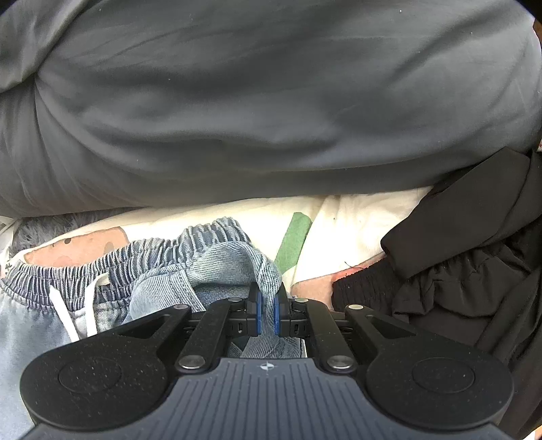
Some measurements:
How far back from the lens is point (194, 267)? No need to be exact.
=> 14 cm.
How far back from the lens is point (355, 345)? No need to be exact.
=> 7 cm.
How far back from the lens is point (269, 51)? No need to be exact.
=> 12 cm.
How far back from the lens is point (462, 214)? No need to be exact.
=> 13 cm.
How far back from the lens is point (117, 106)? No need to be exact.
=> 15 cm.
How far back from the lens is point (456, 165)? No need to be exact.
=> 14 cm.
